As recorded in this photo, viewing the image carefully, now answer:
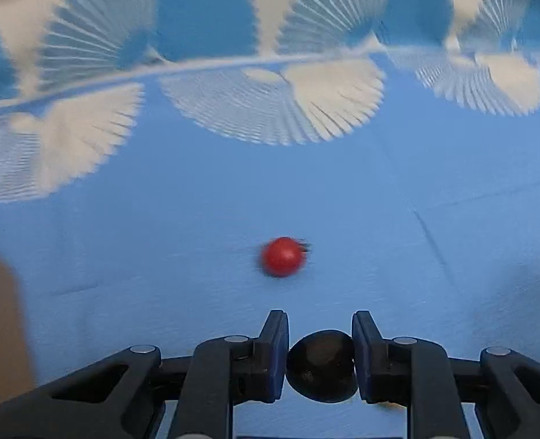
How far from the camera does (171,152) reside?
42.2cm

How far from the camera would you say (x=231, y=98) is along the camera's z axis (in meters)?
0.48

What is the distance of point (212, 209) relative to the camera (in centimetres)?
38.3

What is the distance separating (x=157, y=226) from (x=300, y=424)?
20.4cm

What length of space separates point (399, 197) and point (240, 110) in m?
0.20

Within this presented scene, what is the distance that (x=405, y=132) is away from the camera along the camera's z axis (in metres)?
0.46

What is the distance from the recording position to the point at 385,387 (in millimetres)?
96

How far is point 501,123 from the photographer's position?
48.4 cm

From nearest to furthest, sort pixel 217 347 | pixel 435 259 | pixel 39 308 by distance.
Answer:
pixel 217 347, pixel 39 308, pixel 435 259

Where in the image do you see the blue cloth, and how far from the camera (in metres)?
(449, 236), 0.373 metres

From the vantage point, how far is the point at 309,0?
19.25 inches

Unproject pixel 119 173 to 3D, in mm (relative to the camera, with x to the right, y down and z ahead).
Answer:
(-150, -45, 404)

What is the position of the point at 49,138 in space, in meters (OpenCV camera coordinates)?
(-0.250, -0.088, 0.429)

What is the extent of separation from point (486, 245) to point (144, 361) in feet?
1.18

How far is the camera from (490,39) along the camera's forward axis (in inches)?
23.46

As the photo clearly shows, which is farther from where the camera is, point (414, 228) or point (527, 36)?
point (527, 36)

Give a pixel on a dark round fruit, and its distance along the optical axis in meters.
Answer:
(321, 365), 0.124 meters

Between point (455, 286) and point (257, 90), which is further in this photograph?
point (257, 90)

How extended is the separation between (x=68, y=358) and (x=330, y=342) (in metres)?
0.25
